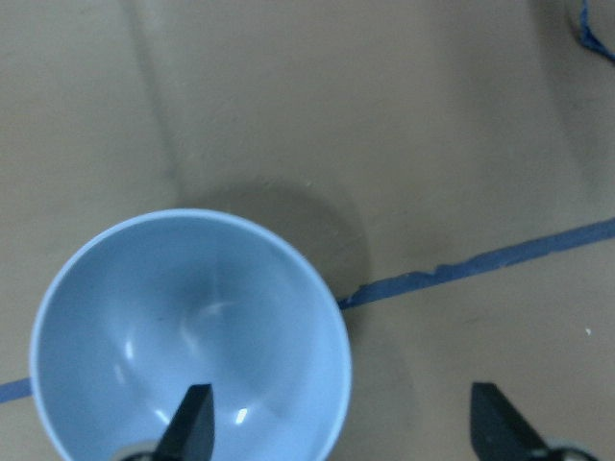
**Give me the range from the camera to the bowl at column 186, row 335. Measure in mm. Use a full sentence.**
Looking through the camera, the bowl at column 186, row 335 is about 233 millimeters away.

**How far off is pixel column 398, row 23 from whoever took this picture? Measure in mm. Use a full sentence.**
Seen from the camera, pixel column 398, row 23 lies at a depth of 234 millimeters.

**dist pixel column 584, row 340 to the bowl at column 186, row 335? Measure in mm. Use a full sentence.**
distance from pixel column 584, row 340 to the bowl at column 186, row 335 is roughly 214 millimeters

**Using depth, how far is pixel column 559, row 81 from pixel column 280, row 284? Measure in mm. Use a full sentence.**
Between pixel column 559, row 81 and pixel column 280, row 284, the distance is 182 millimeters.

**Please tell me the depth of pixel column 578, row 412 as seen from the camera. Measure in mm. Use a full sentence.**
By my estimate, pixel column 578, row 412 is 242 millimeters from the camera.

**Please tell me the depth of pixel column 436, row 114 as seen from the camera. Measure in mm. Use a full sentence.**
Looking through the camera, pixel column 436, row 114 is about 236 millimeters away.

